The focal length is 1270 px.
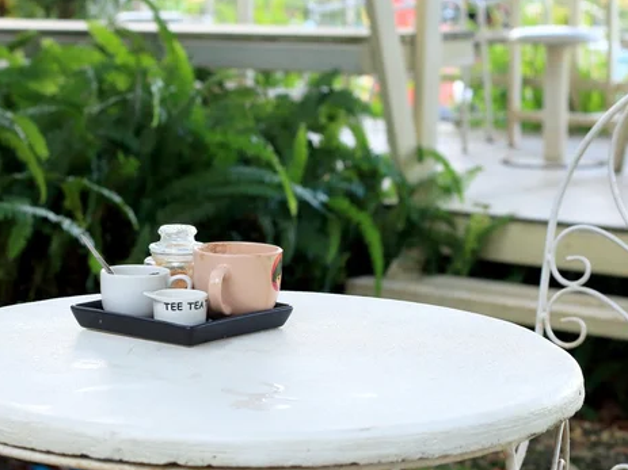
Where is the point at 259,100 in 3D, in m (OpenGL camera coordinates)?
(-0.17, 0.41, -3.91)

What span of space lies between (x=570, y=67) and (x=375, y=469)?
6.25 meters

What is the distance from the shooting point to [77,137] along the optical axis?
316cm

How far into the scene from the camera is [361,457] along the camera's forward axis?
3.54 ft

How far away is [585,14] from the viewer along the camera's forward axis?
864cm

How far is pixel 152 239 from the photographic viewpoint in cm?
309

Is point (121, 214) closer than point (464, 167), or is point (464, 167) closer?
point (121, 214)

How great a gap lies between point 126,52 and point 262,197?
1.84 feet

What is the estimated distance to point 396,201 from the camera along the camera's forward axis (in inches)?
142

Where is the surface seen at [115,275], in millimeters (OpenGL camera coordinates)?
(-219, -45, -1418)

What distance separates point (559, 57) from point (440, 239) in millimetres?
1998

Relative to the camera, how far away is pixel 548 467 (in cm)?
290

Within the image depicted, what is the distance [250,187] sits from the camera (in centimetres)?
307

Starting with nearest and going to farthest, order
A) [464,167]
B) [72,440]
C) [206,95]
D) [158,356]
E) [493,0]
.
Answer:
[72,440]
[158,356]
[206,95]
[464,167]
[493,0]

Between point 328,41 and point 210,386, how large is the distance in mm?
2485

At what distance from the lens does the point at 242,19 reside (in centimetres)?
734

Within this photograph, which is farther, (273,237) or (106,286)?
(273,237)

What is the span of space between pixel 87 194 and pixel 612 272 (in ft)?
4.50

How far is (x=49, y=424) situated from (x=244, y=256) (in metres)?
0.36

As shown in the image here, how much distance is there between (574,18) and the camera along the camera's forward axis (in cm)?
697

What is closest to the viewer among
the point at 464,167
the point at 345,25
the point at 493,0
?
the point at 464,167

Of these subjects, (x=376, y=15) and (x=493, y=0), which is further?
(x=493, y=0)

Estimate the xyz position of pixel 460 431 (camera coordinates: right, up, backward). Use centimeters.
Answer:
(13, -17, -112)
